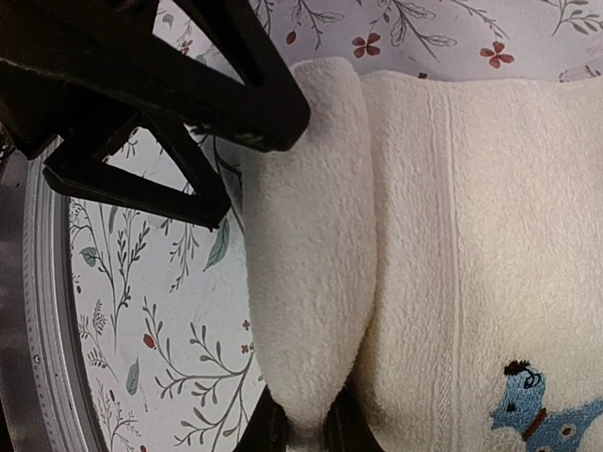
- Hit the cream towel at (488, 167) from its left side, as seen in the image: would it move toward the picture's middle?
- no
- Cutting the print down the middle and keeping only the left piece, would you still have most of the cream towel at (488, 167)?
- no
